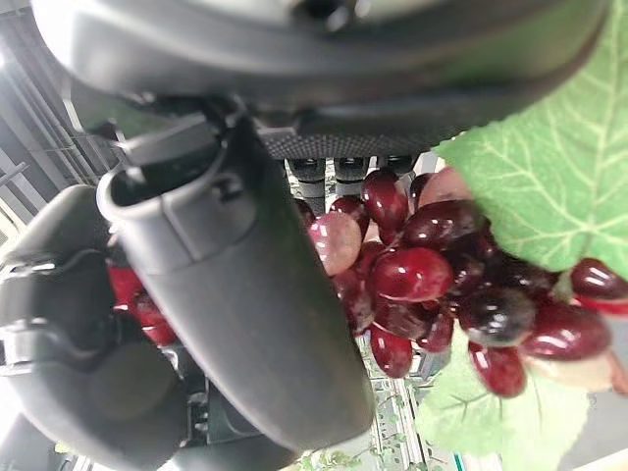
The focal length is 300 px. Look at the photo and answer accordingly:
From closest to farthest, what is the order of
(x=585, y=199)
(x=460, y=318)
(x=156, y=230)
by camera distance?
1. (x=156, y=230)
2. (x=585, y=199)
3. (x=460, y=318)

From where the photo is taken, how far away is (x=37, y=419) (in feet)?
0.313

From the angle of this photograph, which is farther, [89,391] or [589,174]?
[89,391]

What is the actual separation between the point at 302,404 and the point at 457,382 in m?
0.097

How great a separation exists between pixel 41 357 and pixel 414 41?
0.416 ft

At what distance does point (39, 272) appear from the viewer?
0.096 meters

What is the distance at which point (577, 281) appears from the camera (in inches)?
3.63

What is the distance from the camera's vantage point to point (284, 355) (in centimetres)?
6.8

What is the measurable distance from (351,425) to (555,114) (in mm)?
102

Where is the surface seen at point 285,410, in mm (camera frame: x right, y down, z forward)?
(-7, 43, 77)

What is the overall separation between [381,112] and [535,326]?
0.307ft

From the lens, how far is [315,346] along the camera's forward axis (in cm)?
7.1

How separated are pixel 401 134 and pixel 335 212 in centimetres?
5.5

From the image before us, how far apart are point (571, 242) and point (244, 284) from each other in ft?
0.303

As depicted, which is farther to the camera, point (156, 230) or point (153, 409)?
point (153, 409)

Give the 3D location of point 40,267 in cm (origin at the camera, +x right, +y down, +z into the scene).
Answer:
(-9.0, 0.8, 9.7)

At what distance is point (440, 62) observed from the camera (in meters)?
0.043

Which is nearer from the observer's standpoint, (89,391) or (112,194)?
(112,194)

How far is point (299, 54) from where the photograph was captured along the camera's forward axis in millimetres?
42

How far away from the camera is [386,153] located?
0.252ft

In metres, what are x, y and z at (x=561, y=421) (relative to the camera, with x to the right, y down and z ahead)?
(0.107, 0.076, 0.124)

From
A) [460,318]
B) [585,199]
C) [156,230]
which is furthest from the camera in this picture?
[460,318]

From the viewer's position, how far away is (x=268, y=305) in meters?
0.061
